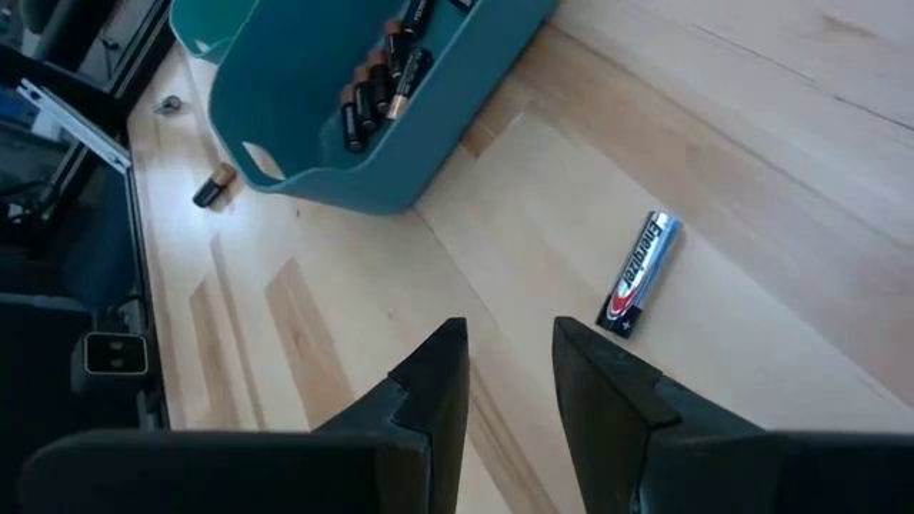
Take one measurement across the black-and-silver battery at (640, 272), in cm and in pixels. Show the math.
Physical size ≈ 1.2 cm
Endpoints: (624, 265), (655, 280)
Size in the image = sqrt((655 - 624)^2 + (280 - 265)^2) = 34 px
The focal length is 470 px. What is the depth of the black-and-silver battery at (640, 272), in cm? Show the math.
Depth = focal length * physical size / size in the image = 470 * 1.2 / 34 = 16.6 cm
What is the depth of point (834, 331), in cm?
14.4
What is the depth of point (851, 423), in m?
0.137
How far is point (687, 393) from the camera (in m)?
0.068
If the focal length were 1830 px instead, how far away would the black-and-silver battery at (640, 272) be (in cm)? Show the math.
Depth = focal length * physical size / size in the image = 1830 * 1.2 / 34 = 64.6 cm
